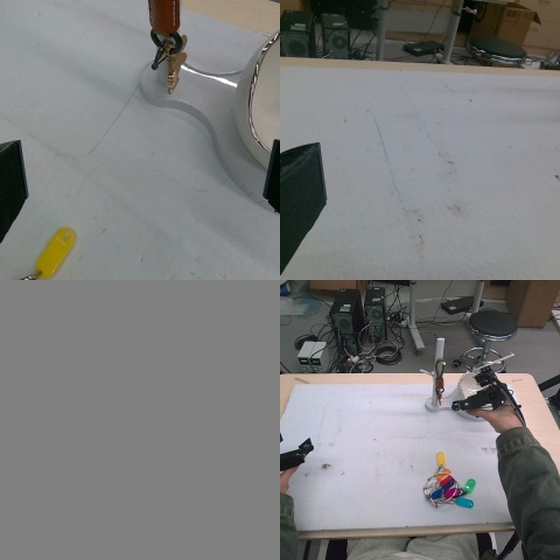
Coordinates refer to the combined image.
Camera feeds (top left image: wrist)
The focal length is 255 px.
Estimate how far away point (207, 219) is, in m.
0.230
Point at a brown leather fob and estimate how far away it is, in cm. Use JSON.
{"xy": [163, 12], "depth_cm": 16.8}
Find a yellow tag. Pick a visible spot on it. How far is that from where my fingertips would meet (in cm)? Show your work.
Where the fingertips would meet: pixel (137, 154), depth: about 11.2 cm
Yellow tag: pixel (53, 252), depth: about 23.6 cm
Forward = object depth - fingertip depth = 23.6 - 11.2 = 12.4 cm
Right of the fingertips: about -6.9 cm
Down from the fingertips: about 9.9 cm
Straight-line distance = sqrt(forward^2 + right^2 + down^2) = sqrt(12.4^2 + (-6.9)^2 + 9.9^2) = 17.3 cm
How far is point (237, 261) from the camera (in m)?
0.214
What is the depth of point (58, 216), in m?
0.249
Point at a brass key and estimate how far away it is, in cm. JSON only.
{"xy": [173, 63], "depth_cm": 21.7}
